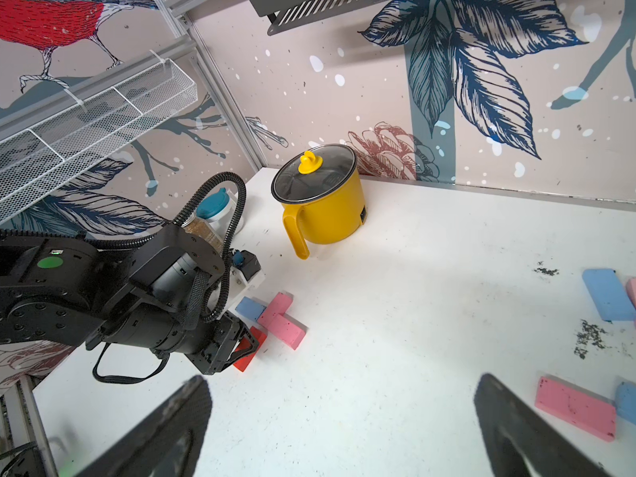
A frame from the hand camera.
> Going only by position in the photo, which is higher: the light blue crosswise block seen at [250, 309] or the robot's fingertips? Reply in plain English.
In the photo, the light blue crosswise block seen at [250, 309] appears higher than the robot's fingertips.
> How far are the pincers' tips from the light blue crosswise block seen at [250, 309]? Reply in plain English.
Straight-line range from the fingertips to the light blue crosswise block seen at [250, 309]: 42.8 cm.
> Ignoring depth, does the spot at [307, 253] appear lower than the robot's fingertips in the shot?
No.
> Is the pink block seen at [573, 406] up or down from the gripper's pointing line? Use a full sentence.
To aim directly at the pink block seen at [573, 406], the end effector must shift, in its own frame, down.
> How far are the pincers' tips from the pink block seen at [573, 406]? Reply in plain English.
Straight-line range from the fingertips to the pink block seen at [573, 406]: 31.0 cm.
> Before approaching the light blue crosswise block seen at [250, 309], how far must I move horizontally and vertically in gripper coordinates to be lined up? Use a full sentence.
The alignment correction needed for the light blue crosswise block seen at [250, 309] in the tool frame is 16.9 cm left and 23.8 cm down.
